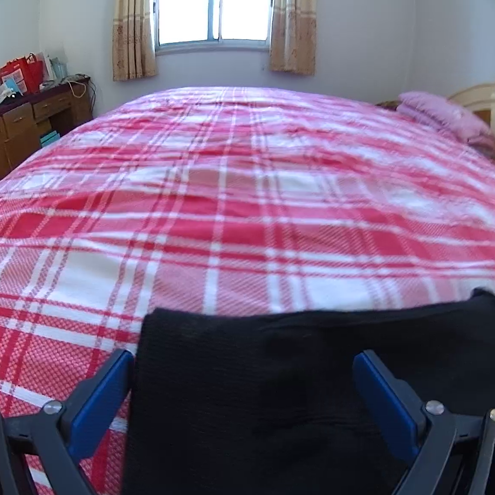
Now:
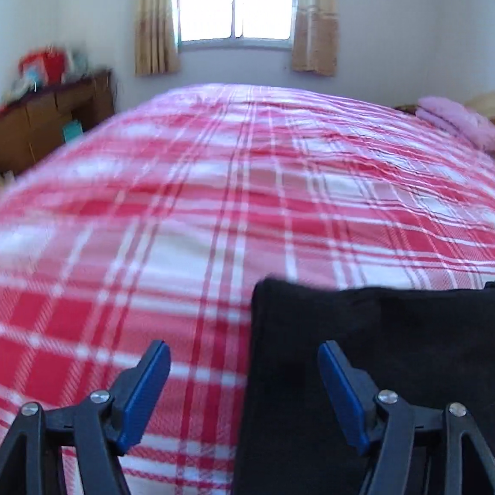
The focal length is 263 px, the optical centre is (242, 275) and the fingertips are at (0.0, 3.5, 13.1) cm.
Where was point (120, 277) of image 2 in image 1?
[29, 303]
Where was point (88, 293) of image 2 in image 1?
[1, 321]
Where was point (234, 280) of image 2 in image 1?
[140, 305]
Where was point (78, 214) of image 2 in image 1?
[10, 231]
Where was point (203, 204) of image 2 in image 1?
[129, 214]
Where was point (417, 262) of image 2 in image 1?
[384, 270]
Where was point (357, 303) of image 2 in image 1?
[271, 338]
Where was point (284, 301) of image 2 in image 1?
[169, 338]
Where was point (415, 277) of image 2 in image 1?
[379, 290]
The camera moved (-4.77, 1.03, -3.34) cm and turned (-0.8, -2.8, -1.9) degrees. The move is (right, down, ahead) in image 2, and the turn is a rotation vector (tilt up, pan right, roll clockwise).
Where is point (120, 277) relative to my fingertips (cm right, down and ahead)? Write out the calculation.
In image 1: (29, 303)
Lens distortion: too large to triangulate
Depth by eye ≈ 16.8 cm
Right of the camera ≈ -8.5 cm
Down from the camera ≈ 0.1 cm
From the fingertips = (right, down, depth) - fingertips = (-8.5, 0.1, 16.8) - (0.0, 3.5, 13.1) = (-8.5, -3.4, 3.7) cm
Would the fingertips close on that exact spot? no
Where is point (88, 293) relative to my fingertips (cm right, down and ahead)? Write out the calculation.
In image 1: (1, 321)
Lens distortion: too large to triangulate
Depth by eye ≈ 15.6 cm
Right of the camera ≈ -10.5 cm
Down from the camera ≈ 1.2 cm
From the fingertips = (right, down, depth) - fingertips = (-10.5, 1.2, 15.6) - (0.0, 3.5, 13.1) = (-10.5, -2.3, 2.5) cm
Would the fingertips close on that exact spot? no
